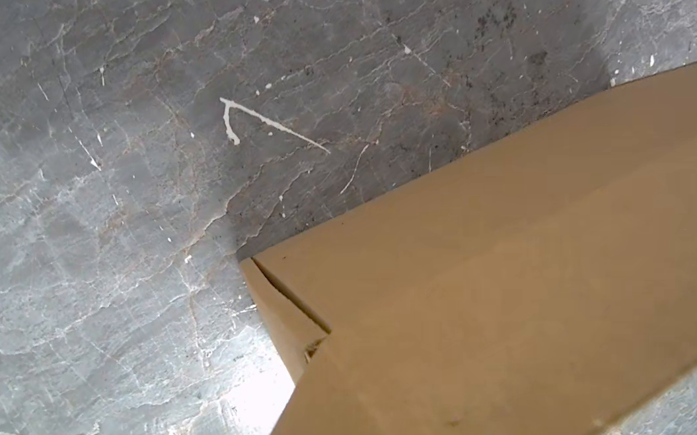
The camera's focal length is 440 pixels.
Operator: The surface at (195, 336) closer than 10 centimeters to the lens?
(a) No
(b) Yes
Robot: a
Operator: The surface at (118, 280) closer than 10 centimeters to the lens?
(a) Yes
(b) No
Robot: b
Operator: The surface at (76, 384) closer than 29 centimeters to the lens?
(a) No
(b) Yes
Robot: b
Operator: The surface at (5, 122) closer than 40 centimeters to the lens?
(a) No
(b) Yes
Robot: b
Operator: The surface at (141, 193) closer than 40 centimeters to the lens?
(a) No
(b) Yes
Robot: b
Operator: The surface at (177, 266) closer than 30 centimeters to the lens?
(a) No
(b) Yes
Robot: b
